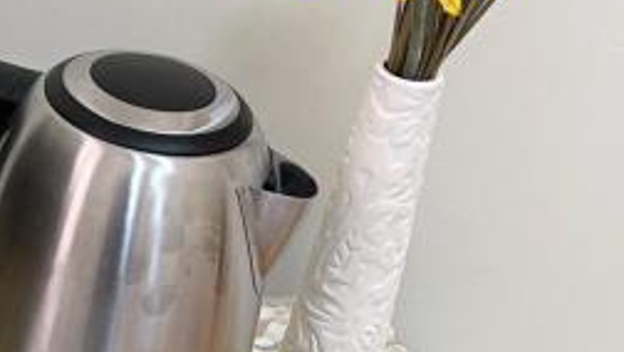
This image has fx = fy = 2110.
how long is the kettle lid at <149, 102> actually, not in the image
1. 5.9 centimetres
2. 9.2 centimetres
2
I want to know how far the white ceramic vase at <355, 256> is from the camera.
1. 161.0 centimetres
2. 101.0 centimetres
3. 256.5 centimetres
2
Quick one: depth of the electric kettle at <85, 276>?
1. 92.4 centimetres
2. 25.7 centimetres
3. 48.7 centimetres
1
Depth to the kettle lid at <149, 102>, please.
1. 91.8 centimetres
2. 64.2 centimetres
1
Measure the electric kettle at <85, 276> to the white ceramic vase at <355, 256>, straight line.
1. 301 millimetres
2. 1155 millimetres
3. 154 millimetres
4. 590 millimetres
3
